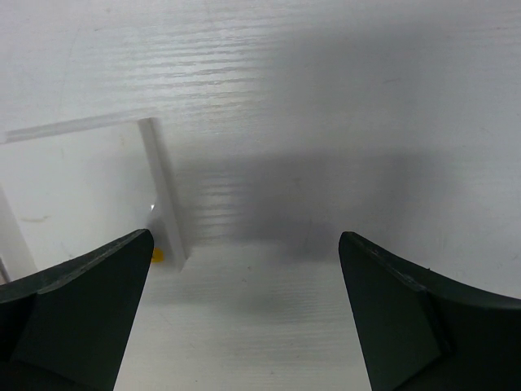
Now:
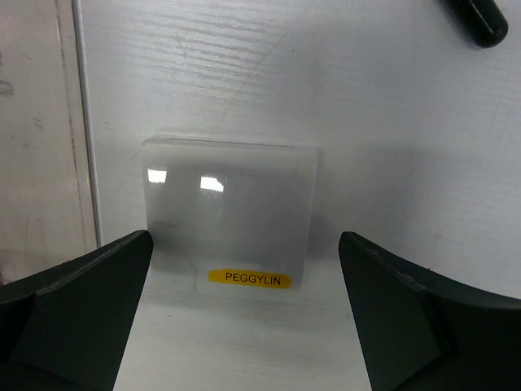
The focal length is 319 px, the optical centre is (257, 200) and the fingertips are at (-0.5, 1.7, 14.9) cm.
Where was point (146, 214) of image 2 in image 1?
[13, 213]
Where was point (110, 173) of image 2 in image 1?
out of view
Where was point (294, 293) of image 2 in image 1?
[171, 266]
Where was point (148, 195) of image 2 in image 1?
[9, 194]
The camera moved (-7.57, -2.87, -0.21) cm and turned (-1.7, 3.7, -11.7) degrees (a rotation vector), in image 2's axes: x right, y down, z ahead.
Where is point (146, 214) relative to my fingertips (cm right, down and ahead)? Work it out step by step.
Same point in image 1: (13, 213)
Lens distortion: small
With the camera's turn undone = (13, 213) rotated by (1.7, -3.7, 11.7) degrees = (-18, 149)
Parallax in x = -18 − 146 = -164 px
Pixels from centre = -18 − 257 = -275 px
Depth = (focal length × move right − pixels from centre × move ahead) / parallax = (319 × (-7.57) − (-275) × (-0.21)) / (-164) = (-2414.83 − 57.75) / (-164) = -2472.58 / (-164) = 15.1 cm
Right of the camera = (x − centre x) × depth / focal length = (146 − 257) × 15.1 / 319 = -5.3 cm
Down from the camera = (y − centre y) × depth / focal length = (214 − 200) × 15.1 / 319 = 0.7 cm
Offset = (right, down, depth) − fingertips = (-5.3, 0.7, 15.1) − (-0.5, 1.7, 14.9) = (-4.8, -1.0, 0.2) cm
Would the fingertips close on that exact spot? maybe
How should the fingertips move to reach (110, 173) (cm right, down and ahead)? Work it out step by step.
Same point in image 1: out of view, so can't triangulate
Estimated depth ≈ 15.2 cm
Right of the camera = (x − centre x) × depth / focal length = (110 − 257) × 15.2 / 319 = -7.0 cm
Down from the camera = (y − centre y) × depth / focal length = (173 − 200) × 15.2 / 319 = -1.3 cm
Offset = (right, down, depth) − fingertips = (-7.0, -1.3, 15.2) − (-0.5, 1.7, 14.9) = (-6.5, -3.0, 0.3) cm
Would the fingertips close on that exact spot? no
